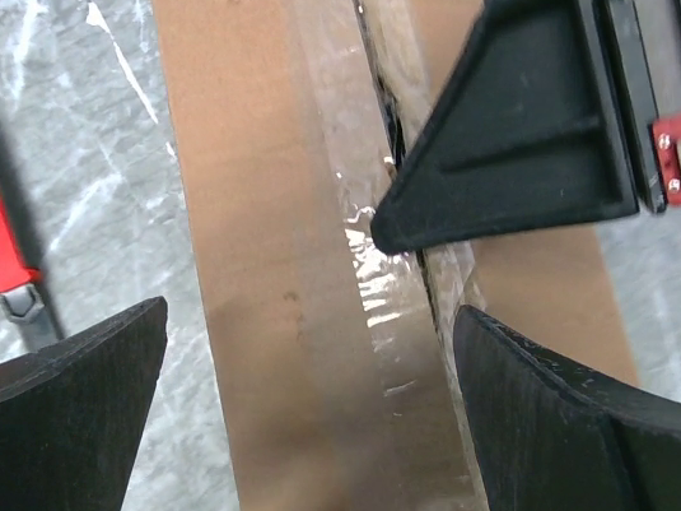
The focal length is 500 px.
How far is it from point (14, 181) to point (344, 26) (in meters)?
0.218

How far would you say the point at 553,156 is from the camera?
13.5 centimetres

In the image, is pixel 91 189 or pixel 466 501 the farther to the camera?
pixel 91 189

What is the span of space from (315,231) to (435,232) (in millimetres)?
48

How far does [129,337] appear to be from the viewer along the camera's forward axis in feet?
0.394

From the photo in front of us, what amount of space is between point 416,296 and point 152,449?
18.2cm

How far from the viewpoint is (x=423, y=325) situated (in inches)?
6.89

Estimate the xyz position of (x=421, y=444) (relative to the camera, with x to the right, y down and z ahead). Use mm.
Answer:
(27, 63, 167)

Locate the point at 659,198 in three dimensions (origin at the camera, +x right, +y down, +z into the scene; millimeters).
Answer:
(72, -13, 113)

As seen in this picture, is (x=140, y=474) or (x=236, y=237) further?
(x=140, y=474)

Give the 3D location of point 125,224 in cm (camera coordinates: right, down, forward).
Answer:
(-12.7, -1.8, 29.1)

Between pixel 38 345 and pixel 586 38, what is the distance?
0.284 meters

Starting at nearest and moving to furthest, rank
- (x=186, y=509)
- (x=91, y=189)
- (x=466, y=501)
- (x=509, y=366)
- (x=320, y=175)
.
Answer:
(x=509, y=366) < (x=466, y=501) < (x=320, y=175) < (x=186, y=509) < (x=91, y=189)

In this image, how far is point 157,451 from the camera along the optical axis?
0.876 ft

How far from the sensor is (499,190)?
14.4 centimetres

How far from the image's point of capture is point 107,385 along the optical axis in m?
0.108

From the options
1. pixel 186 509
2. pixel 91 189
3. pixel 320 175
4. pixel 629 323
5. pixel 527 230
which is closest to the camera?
pixel 527 230

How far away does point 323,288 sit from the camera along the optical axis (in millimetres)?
182

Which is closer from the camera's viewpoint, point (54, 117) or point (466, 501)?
point (466, 501)

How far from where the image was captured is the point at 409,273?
178 millimetres

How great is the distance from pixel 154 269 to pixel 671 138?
256 mm

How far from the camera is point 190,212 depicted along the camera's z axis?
0.629ft

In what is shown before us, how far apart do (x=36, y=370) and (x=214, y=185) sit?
115mm
